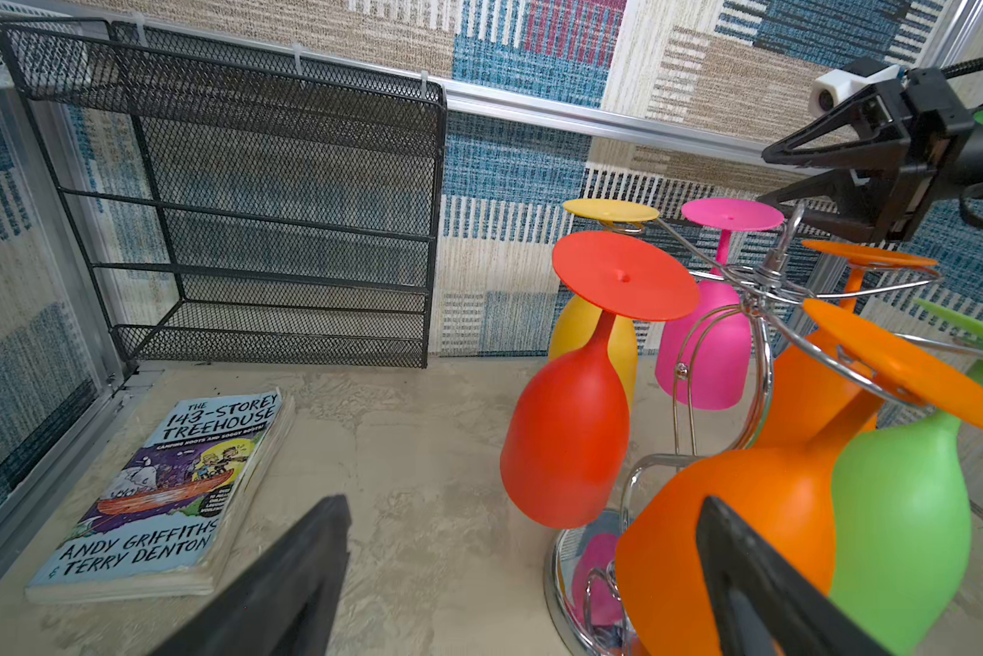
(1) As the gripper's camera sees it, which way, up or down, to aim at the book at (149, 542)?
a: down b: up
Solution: a
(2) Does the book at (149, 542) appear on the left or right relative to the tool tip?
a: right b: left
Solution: b
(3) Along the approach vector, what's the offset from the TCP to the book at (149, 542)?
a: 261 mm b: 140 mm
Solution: b
